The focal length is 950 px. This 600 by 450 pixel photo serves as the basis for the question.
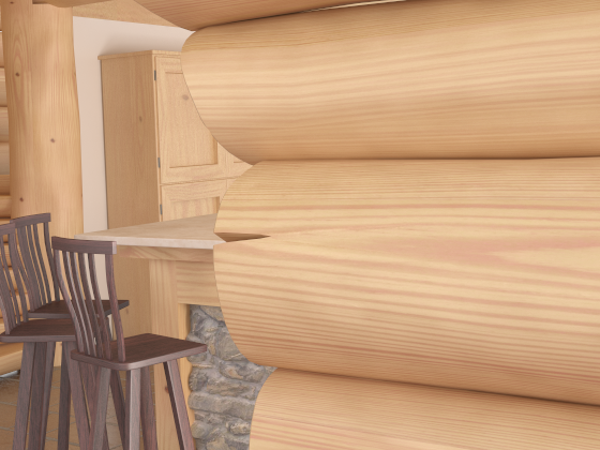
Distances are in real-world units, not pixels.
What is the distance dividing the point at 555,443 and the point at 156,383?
9.61ft

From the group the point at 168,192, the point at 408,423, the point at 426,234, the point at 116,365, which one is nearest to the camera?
the point at 426,234

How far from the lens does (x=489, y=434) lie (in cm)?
179

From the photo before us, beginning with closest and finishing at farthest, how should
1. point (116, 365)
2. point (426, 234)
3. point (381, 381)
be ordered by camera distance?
1. point (426, 234)
2. point (381, 381)
3. point (116, 365)

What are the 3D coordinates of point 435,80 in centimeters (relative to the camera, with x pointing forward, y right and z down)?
(181, 26, -27)

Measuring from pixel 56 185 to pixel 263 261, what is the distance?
5.57m

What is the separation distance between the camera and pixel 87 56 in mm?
7650

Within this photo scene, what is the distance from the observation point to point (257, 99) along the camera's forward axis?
6.68ft

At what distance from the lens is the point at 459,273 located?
172 centimetres

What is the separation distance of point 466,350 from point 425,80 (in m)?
0.51

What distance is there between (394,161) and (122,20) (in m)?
6.48

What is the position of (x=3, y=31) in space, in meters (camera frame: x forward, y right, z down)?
(7.09, -2.28, -1.48)

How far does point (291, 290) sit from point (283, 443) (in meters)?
0.33

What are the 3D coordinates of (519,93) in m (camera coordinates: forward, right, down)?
(1.74, 0.40, -0.24)

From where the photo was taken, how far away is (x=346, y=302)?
184 cm

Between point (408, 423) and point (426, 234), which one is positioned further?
point (408, 423)

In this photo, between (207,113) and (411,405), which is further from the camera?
(207,113)

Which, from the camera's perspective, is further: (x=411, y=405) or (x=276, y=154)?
(x=276, y=154)

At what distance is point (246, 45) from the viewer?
6.80ft

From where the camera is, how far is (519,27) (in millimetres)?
1750

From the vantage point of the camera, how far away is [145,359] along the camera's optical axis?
363 centimetres

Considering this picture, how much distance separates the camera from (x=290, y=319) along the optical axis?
1.93 meters

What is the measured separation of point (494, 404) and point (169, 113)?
20.2 feet
